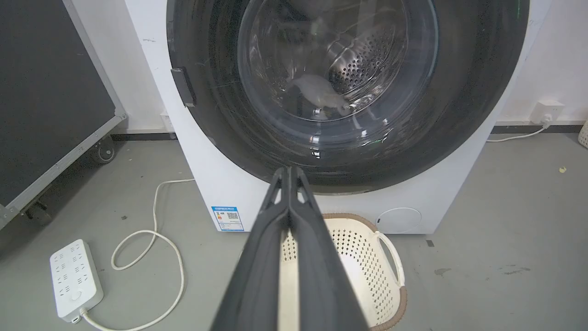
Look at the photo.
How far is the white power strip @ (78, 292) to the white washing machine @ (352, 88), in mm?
Straight line: 823 millimetres.
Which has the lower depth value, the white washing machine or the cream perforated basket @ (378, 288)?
The white washing machine.
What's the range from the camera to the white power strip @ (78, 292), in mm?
The white power strip @ (78, 292) sits about 544 millimetres away.
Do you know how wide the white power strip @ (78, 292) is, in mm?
Best guess: 115 millimetres.
